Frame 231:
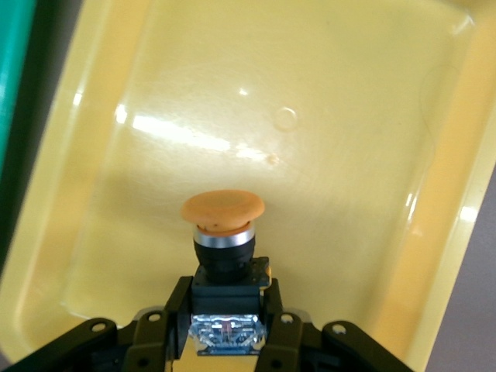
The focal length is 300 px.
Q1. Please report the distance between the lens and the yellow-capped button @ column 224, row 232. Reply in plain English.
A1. In this image, the depth of the yellow-capped button @ column 224, row 232 is roughly 5.6 inches.

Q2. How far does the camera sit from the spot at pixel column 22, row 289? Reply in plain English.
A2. The camera depth at the spot at pixel column 22, row 289 is 6.9 inches.

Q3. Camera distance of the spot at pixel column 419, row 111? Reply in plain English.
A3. The spot at pixel column 419, row 111 has a depth from the camera of 8.3 inches.

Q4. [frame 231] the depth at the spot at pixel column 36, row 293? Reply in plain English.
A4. The distance between the camera and the spot at pixel column 36, row 293 comes out to 7.2 inches.

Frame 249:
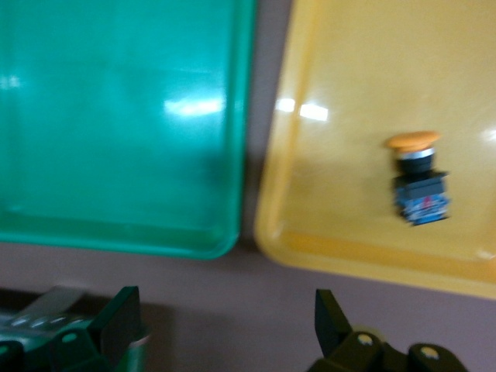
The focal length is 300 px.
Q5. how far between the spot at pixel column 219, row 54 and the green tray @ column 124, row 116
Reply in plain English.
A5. The distance separating the spot at pixel column 219, row 54 and the green tray @ column 124, row 116 is roughly 4.1 inches.

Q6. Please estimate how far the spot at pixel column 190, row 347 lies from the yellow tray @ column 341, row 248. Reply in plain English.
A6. A straight line from the spot at pixel column 190, row 347 to the yellow tray @ column 341, row 248 would be 7.6 inches long.

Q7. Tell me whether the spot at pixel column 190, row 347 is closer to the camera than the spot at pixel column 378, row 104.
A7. no

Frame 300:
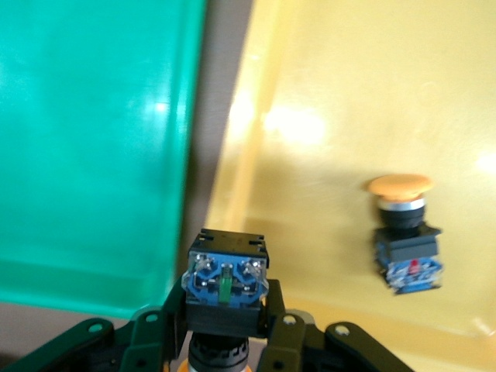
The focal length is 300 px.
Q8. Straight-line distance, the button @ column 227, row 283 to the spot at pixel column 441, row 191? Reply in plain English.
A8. Measured point to point, the button @ column 227, row 283 and the spot at pixel column 441, row 191 are 7.2 inches apart.

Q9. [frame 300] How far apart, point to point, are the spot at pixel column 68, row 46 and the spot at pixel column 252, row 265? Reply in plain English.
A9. The estimated distance from the spot at pixel column 252, row 265 to the spot at pixel column 68, row 46 is 8.1 inches.

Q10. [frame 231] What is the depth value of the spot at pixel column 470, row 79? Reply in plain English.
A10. The range from the camera to the spot at pixel column 470, row 79 is 8.1 inches.

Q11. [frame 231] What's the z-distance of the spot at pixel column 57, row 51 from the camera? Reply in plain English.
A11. The camera is separated from the spot at pixel column 57, row 51 by 7.6 inches.

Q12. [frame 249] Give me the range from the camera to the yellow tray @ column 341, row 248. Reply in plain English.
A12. The camera is separated from the yellow tray @ column 341, row 248 by 11.2 inches.

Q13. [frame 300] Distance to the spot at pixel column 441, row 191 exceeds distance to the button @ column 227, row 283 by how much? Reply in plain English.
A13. The front-to-back separation from the button @ column 227, row 283 back to the spot at pixel column 441, row 191 is 3.7 inches.

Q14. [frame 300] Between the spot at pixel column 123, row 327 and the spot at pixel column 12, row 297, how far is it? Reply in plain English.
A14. The actual distance between the spot at pixel column 12, row 297 and the spot at pixel column 123, row 327 is close to 6.1 inches.

